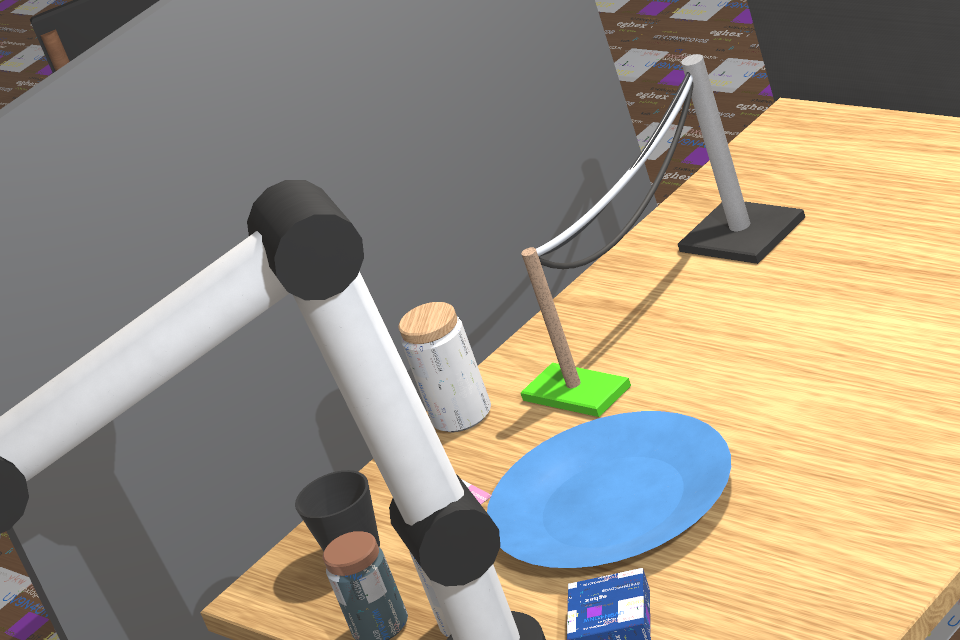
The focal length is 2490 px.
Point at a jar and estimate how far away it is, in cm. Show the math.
Position in the image: (364, 587)
Edge pixels: (337, 598), (392, 576)
Span in pixels = sqrt((392 - 337)^2 + (598 - 576)^2) = 59 px
Physical span ≈ 6.0 cm
Depth = focal length * physical span / span in pixels = 2490 * 6.0 / 59 = 253.2 cm
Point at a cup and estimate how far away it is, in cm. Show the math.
Position in the image: (337, 506)
Edge pixels: (303, 519), (372, 506)
Span in pixels = sqrt((372 - 303)^2 + (519 - 506)^2) = 70 px
Physical span ≈ 7.6 cm
Depth = focal length * physical span / span in pixels = 2490 * 7.6 / 70 = 270.3 cm
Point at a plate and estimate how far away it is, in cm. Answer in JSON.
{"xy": [609, 489], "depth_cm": 266.0}
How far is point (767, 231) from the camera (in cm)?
299.5
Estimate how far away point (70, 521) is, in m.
2.943
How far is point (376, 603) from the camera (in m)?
2.529
